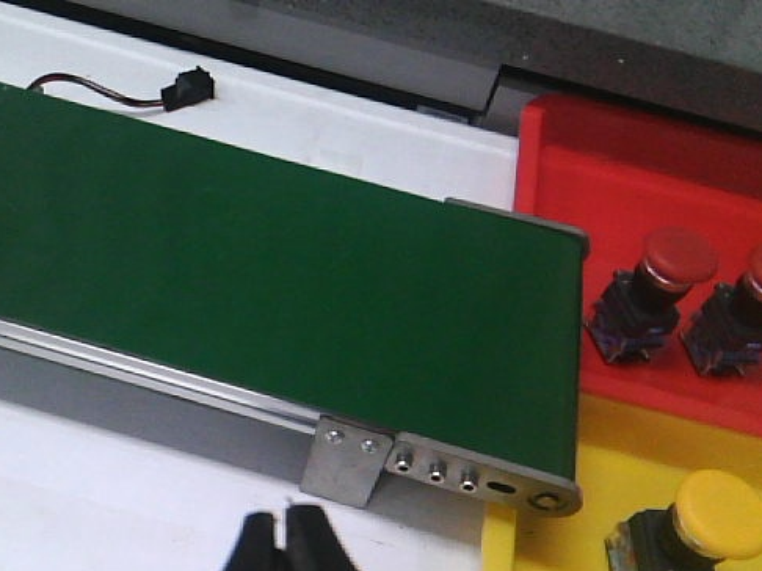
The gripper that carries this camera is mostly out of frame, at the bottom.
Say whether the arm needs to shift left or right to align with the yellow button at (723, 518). right
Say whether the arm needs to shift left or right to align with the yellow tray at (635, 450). right
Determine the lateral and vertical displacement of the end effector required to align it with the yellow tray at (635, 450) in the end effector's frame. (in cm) right by 18.9, down by 11.9
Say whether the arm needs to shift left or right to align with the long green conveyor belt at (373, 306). right
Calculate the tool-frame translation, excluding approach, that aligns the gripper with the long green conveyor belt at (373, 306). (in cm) right by 4.5, down by 3.4
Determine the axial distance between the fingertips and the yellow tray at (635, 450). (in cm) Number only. 26.7
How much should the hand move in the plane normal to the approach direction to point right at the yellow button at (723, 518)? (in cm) right by 17.8, down by 9.9
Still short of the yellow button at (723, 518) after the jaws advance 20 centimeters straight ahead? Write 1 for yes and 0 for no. 0
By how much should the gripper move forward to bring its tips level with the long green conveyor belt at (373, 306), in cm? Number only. 25.5
